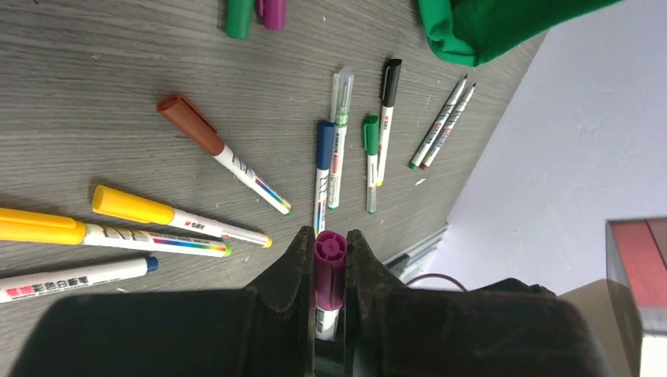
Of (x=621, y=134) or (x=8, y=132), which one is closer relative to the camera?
(x=8, y=132)

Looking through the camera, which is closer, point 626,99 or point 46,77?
point 46,77

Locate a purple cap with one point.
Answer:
[272,10]

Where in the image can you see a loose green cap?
(239, 14)

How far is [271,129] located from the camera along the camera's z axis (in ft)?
0.74

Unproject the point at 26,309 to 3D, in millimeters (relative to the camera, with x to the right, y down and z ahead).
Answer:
(-149, 58, 163)

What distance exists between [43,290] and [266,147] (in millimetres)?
138

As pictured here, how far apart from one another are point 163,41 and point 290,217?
0.18 meters

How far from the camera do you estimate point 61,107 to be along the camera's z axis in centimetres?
13.3

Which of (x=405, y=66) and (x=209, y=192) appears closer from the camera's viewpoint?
(x=209, y=192)

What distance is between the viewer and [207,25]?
15.9 centimetres

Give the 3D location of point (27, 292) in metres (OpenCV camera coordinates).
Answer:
(-0.136, 0.045, 0.149)

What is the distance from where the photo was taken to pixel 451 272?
833 mm

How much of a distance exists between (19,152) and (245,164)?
0.348 feet

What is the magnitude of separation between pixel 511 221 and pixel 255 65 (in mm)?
696

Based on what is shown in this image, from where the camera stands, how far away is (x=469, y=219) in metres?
0.78

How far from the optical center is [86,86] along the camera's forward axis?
135 mm

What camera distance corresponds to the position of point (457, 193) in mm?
726

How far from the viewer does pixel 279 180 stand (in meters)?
0.26
